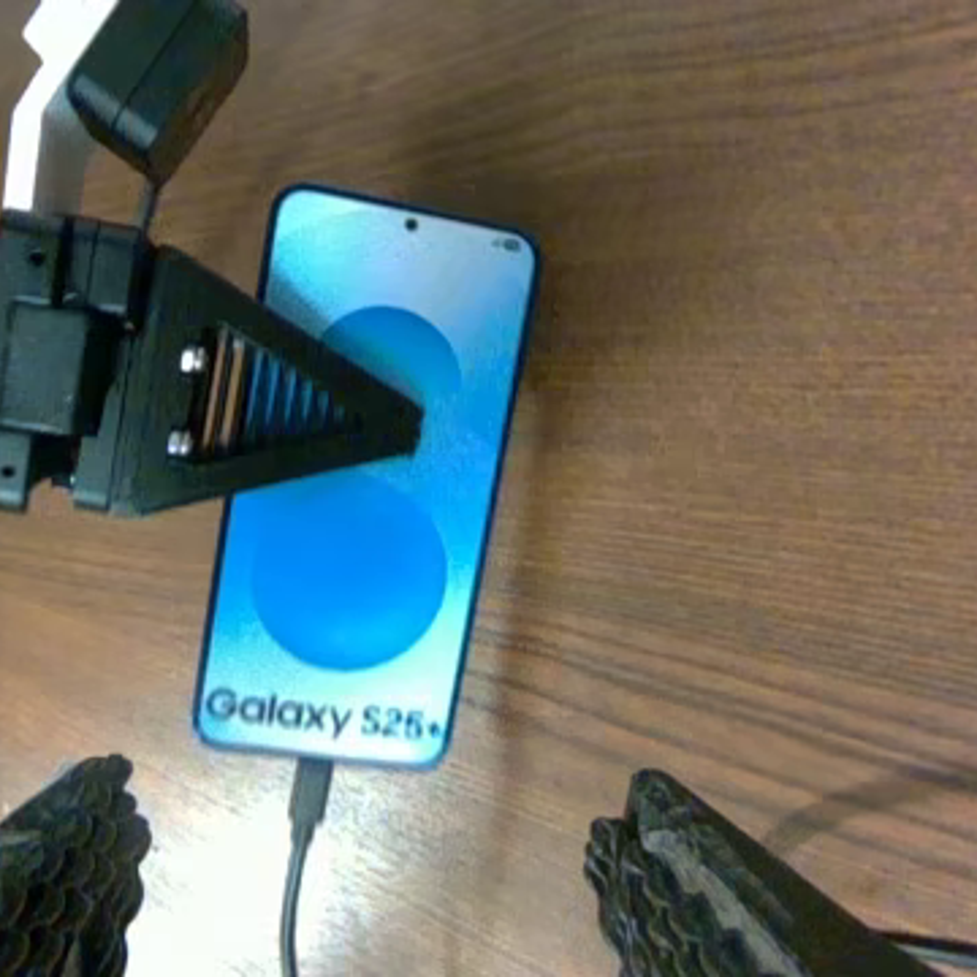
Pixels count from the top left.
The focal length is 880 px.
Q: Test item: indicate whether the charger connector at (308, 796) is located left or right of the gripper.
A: left
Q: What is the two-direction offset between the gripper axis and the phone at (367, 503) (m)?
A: left 0.004 meters, down 0.034 meters
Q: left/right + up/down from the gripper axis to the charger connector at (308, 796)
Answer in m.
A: left 0.022 meters, down 0.120 meters
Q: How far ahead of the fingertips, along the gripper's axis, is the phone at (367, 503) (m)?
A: 0.146 meters
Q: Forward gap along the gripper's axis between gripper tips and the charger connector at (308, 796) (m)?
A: 0.125 meters
